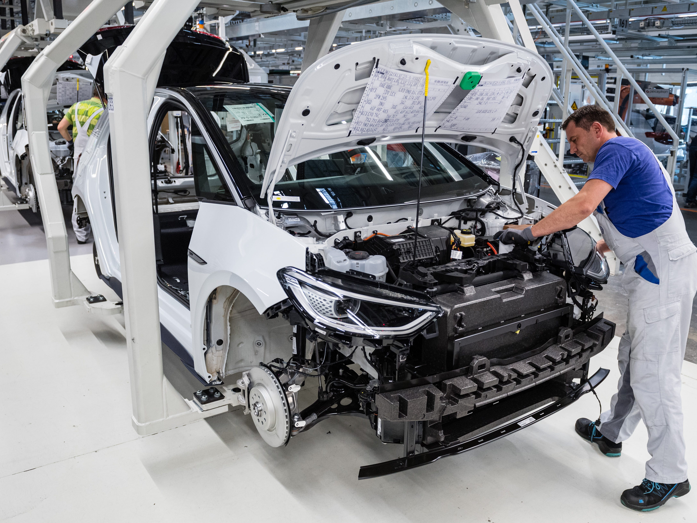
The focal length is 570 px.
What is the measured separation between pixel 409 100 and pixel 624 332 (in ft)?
6.65

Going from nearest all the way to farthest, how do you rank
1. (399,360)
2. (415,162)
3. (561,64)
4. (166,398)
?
1. (399,360)
2. (166,398)
3. (415,162)
4. (561,64)

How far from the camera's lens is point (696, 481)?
2.60 metres

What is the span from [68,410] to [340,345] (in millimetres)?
1769

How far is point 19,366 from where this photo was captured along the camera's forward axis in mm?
3489

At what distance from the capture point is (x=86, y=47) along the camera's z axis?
13.1ft

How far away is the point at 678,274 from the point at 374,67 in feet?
4.88

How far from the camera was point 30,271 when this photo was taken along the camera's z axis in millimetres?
5338

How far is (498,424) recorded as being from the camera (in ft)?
7.23

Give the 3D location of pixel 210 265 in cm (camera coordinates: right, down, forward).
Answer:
(-61, 2, 252)

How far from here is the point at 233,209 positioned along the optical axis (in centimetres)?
249

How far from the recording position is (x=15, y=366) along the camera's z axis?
3493 mm

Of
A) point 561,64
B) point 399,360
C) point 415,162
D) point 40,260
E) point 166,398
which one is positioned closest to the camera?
point 399,360

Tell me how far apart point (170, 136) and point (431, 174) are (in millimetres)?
3629

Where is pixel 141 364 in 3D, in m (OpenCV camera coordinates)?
(-0.89, 0.44, 2.45)

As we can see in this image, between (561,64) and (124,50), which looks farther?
(561,64)

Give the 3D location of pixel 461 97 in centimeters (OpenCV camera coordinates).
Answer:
(50, -72, 252)

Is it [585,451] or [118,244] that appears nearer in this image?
[585,451]

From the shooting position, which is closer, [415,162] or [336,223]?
[336,223]

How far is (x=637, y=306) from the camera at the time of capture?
95.5 inches

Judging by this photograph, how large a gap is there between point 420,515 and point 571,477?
0.77 m

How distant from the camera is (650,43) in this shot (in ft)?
42.3

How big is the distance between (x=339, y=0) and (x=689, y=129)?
41.4 feet
